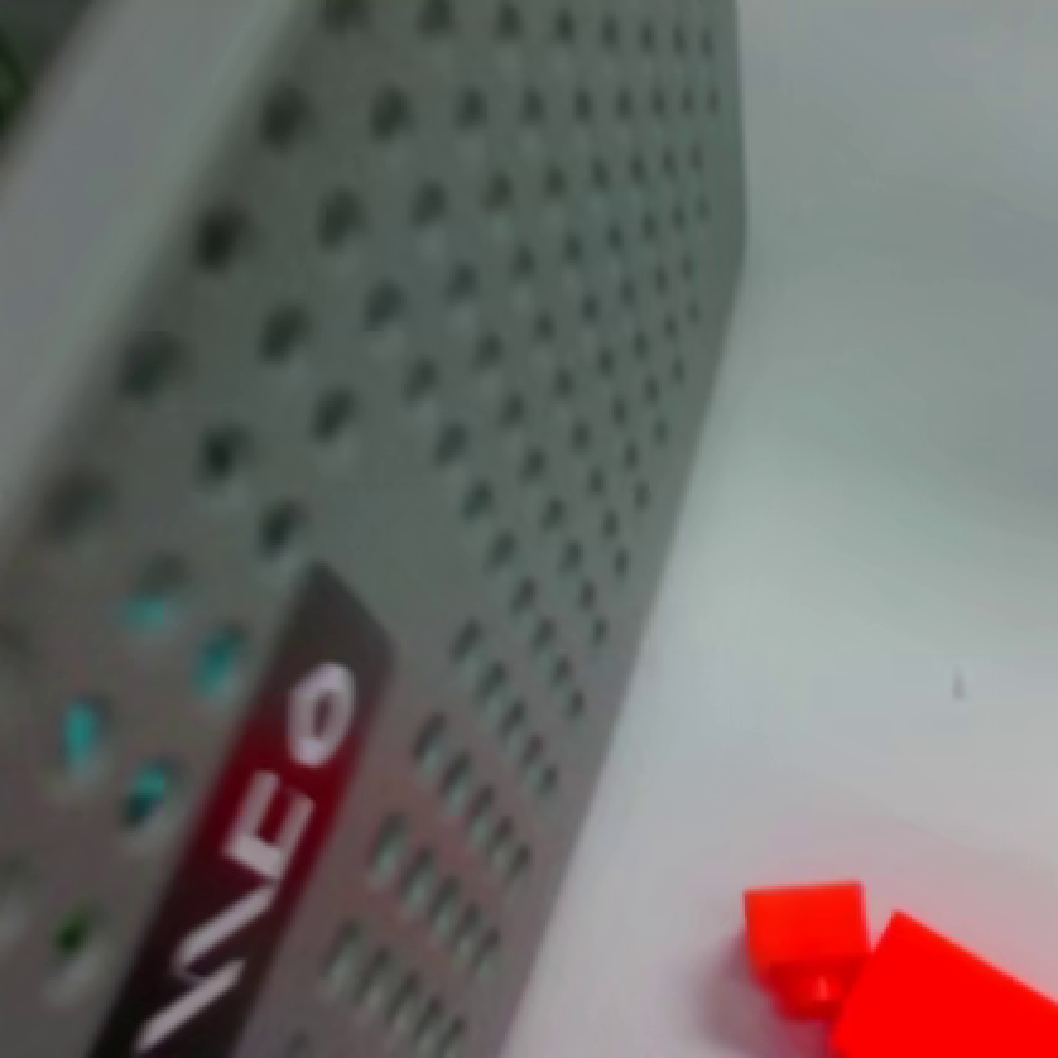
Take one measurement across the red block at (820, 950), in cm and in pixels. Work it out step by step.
True span: about 1.6 cm
Opposite edges: (745, 957), (871, 947)
Apparent span = sqrt((871 - 745)^2 + (957 - 947)^2) = 126 px
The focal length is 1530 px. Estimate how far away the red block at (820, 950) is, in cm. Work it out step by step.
Depth = focal length * true span / apparent span = 1530 * 1.6 / 126 = 19.4 cm
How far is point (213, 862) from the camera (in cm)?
11.3
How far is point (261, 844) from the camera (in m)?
0.12
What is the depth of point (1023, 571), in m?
0.23
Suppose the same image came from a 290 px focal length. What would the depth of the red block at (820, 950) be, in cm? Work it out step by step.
Depth = focal length * true span / apparent span = 290 * 1.6 / 126 = 3.7 cm
